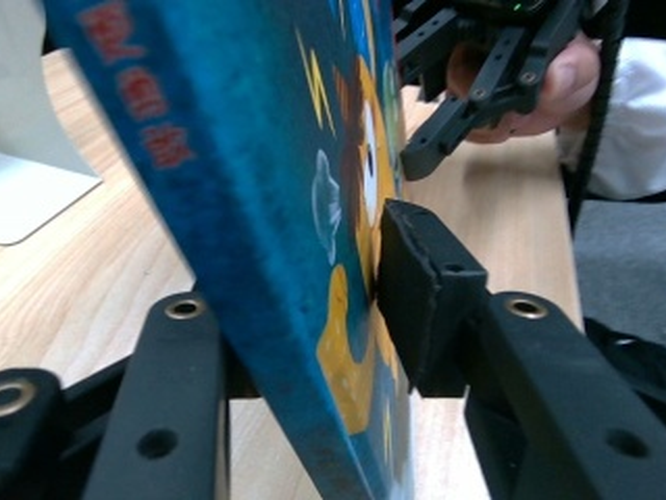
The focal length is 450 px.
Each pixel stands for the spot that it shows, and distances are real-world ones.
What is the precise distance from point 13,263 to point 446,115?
25.8 centimetres

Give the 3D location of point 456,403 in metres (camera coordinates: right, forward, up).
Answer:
(0.054, 0.204, -0.068)

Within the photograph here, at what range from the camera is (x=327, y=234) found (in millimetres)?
72

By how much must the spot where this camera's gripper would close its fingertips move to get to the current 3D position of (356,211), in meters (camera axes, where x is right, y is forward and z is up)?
(0.009, -0.013, 0.003)

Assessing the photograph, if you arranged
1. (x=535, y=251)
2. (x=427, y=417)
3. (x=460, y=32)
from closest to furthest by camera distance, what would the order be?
(x=427, y=417) < (x=460, y=32) < (x=535, y=251)

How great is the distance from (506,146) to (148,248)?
30.4 cm

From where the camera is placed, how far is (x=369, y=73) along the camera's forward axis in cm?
13.8

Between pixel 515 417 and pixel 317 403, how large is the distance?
3.0 centimetres

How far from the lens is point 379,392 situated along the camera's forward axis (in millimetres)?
102

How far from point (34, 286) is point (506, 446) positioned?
0.262m

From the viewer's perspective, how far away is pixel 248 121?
0.046 meters

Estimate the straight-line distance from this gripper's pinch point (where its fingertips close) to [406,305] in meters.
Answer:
0.029

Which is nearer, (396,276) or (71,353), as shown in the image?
(396,276)

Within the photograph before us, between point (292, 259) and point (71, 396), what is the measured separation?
0.040m

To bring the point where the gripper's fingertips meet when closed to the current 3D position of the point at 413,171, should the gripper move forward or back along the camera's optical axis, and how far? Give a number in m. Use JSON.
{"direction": "forward", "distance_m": 0.110}

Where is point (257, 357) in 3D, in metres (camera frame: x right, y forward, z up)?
(-0.011, 0.063, -0.015)

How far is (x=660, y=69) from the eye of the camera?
29.6 cm

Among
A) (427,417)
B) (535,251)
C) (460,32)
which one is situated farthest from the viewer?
(535,251)

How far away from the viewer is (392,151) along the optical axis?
179 mm

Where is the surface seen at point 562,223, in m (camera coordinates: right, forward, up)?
(0.154, 0.315, 0.018)

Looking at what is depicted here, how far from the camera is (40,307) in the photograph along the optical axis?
0.232m

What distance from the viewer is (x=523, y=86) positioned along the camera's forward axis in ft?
0.707

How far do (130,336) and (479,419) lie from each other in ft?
0.626

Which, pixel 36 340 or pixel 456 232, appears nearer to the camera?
pixel 36 340

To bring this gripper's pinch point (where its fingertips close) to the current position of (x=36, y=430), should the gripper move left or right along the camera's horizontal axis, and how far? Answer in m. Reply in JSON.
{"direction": "left", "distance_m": 0.032}

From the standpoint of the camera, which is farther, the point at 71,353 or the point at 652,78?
the point at 652,78

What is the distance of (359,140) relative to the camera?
101 millimetres
